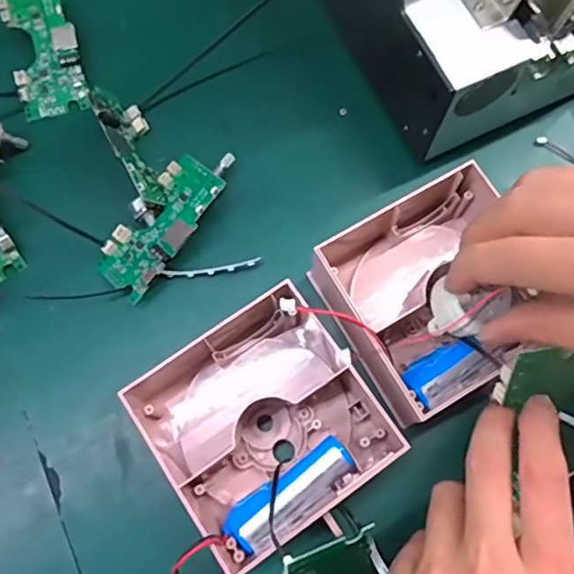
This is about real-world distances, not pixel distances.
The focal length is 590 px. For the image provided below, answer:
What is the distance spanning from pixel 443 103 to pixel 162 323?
0.20 metres

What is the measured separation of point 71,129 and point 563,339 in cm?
31.0

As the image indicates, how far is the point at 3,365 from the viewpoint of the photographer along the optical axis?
331mm

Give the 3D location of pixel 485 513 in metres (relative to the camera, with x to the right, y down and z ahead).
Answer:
(0.080, 0.092, 0.240)

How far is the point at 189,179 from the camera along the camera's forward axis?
33.8 centimetres

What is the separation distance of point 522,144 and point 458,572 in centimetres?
25.3

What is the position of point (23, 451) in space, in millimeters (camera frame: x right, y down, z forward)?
(-143, 89, 321)

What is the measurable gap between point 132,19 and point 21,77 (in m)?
0.08

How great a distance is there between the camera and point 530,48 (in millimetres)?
292

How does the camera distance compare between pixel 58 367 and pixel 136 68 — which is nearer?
pixel 58 367

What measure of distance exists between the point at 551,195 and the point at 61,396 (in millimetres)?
268

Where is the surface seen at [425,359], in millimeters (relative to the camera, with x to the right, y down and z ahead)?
(72, 38, 304)

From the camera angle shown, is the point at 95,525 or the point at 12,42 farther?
the point at 12,42

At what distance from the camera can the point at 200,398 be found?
1.041ft

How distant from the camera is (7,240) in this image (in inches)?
13.50

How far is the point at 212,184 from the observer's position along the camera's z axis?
330 millimetres

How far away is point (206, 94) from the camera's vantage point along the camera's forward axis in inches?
14.67

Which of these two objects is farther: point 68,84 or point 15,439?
point 68,84

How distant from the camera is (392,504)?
1.054ft

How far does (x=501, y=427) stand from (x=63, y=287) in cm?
24.7

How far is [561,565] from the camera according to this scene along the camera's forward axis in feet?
0.73
